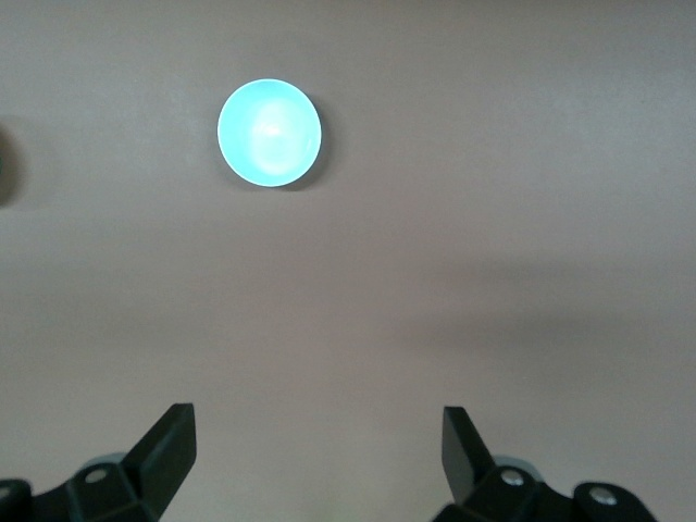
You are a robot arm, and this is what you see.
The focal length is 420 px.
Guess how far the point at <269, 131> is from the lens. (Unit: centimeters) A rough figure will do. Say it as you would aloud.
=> Fifty-two centimetres.
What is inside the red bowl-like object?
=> The round bowl-like object is light blue or cyan, not red, and it looks empty.
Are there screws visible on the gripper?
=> Yes, round metallic screw heads are visible on the gripper's fingers.
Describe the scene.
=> A light cyan, round, bowl-like object sits on a plain greyish surface, casting a soft shadow. Two black gripper fingers reach in from the bottom left and bottom right. Another dark shadow shows at the left edge, beside something mostly out of view.
